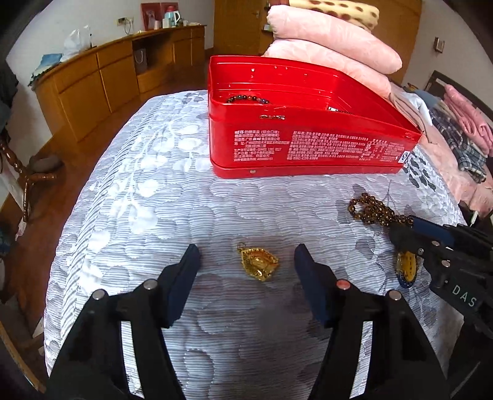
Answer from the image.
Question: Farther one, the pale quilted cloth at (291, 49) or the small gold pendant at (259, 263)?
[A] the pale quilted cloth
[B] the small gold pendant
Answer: A

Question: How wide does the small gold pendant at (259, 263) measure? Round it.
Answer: 0.02 meters

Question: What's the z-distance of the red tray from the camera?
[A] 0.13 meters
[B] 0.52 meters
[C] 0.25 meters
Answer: A

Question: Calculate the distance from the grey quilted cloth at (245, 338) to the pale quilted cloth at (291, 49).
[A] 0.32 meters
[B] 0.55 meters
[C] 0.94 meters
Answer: C

